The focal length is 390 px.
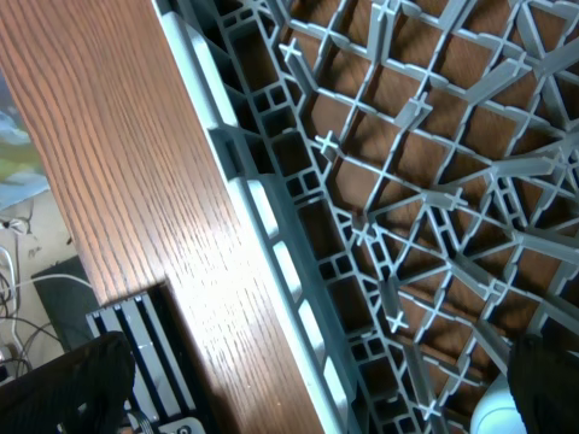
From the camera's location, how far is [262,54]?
0.299 meters

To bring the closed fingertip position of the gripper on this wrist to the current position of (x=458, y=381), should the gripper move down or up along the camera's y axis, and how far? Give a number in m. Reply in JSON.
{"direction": "down", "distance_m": 0.091}

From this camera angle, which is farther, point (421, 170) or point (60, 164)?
point (60, 164)

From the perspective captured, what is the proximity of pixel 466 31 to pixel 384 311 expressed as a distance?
20.7cm

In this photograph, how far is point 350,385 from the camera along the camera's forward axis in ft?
0.894

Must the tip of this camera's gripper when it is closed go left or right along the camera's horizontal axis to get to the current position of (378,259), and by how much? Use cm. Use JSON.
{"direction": "right", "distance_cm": 6.2}

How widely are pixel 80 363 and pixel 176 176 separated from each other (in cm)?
26.3

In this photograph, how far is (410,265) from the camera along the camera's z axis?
0.293 metres

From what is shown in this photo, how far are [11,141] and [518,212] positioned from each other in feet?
3.162

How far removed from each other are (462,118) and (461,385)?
20.2 cm

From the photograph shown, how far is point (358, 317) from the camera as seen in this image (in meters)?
0.304

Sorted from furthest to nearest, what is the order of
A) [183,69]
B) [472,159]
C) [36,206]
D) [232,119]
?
1. [36,206]
2. [472,159]
3. [232,119]
4. [183,69]

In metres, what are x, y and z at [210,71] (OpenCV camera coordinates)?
(-0.048, -0.089, 0.244)

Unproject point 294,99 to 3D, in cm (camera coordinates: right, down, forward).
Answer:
(0.5, -8.8, 29.5)

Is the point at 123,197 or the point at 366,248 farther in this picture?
the point at 123,197

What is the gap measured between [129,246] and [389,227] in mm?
218

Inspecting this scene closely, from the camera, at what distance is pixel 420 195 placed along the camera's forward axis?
0.281 metres

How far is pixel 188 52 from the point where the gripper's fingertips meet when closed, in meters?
0.187

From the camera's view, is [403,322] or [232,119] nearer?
[232,119]

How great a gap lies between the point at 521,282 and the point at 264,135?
22.3 centimetres

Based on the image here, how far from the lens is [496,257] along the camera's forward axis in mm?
280

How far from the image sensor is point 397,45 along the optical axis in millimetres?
281

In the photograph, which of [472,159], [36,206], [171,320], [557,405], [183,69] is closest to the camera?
[557,405]

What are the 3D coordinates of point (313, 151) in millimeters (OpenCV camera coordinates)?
(18, -49, 295)

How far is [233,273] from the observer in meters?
0.330

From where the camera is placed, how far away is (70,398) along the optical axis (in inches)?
3.06

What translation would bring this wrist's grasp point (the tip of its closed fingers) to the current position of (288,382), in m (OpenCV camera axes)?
(-0.006, 0.106, 0.236)
